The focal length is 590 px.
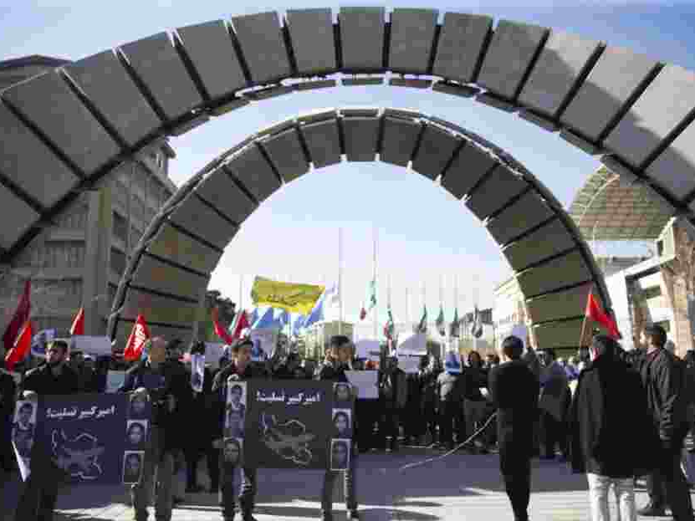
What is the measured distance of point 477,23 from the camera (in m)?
9.07

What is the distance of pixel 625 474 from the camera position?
17.5 ft

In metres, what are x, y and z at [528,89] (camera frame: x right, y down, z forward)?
(2.77, -2.62, 8.94)

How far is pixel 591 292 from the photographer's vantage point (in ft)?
41.2

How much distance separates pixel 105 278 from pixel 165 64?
2204 inches

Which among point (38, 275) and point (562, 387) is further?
point (38, 275)

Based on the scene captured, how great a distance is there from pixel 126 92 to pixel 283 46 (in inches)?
97.7

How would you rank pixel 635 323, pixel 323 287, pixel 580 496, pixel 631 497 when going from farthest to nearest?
pixel 635 323 → pixel 323 287 → pixel 580 496 → pixel 631 497

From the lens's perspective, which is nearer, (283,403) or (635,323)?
(283,403)

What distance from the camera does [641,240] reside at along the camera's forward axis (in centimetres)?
6415

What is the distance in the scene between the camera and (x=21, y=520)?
19.8 ft

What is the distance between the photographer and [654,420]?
6779 mm

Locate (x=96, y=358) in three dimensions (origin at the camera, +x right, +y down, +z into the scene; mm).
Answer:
(-6733, 2630, 16028)

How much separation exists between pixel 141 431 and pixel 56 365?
187cm

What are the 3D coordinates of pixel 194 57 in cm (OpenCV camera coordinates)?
(-236, -313, 916)

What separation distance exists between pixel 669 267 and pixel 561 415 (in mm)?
40239

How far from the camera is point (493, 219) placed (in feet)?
47.5

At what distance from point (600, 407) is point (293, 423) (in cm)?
334

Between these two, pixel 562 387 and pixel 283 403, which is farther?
pixel 562 387

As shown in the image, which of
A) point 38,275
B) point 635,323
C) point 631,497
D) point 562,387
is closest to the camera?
point 631,497

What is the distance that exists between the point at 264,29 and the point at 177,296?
24.5ft

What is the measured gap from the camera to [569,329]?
14314 millimetres

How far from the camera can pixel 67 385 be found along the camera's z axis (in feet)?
24.8
